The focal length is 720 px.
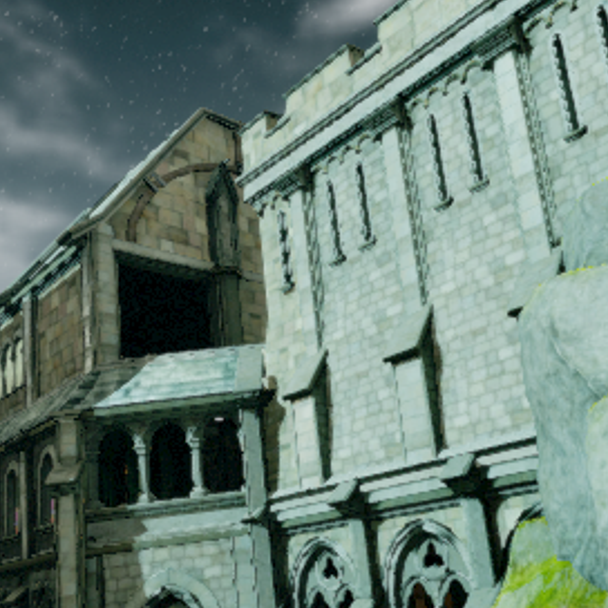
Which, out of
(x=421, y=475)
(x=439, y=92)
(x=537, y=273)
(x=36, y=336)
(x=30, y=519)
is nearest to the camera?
(x=537, y=273)

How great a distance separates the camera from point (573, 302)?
10515 millimetres

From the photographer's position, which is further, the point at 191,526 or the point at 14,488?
the point at 14,488

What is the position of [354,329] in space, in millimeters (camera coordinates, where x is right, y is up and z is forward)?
(1269, -673, 16999)

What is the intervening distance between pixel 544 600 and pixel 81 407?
1304 centimetres

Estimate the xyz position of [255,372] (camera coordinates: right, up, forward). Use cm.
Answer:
(-118, -190, 1932)

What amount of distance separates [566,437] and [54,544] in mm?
13546

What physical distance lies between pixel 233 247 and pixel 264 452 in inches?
359

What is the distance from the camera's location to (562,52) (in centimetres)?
1434

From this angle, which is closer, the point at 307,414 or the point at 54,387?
the point at 307,414

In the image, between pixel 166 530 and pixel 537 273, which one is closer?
pixel 537 273

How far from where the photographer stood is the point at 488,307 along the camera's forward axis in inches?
552

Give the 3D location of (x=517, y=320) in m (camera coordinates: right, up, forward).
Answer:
(3.97, -0.33, 12.83)

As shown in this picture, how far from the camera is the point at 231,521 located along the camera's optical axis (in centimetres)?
1802

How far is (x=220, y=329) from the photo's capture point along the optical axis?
78.0 feet

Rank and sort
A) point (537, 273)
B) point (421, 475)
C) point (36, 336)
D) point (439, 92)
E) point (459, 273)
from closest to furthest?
1. point (537, 273)
2. point (421, 475)
3. point (459, 273)
4. point (439, 92)
5. point (36, 336)

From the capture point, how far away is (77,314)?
2258cm

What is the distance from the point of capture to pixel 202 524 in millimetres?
18097

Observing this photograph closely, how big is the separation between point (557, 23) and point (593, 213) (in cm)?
477

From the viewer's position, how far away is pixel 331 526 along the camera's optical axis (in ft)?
52.8

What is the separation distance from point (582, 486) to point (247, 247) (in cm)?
1781

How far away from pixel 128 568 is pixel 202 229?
11747mm

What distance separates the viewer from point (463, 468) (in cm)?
1274
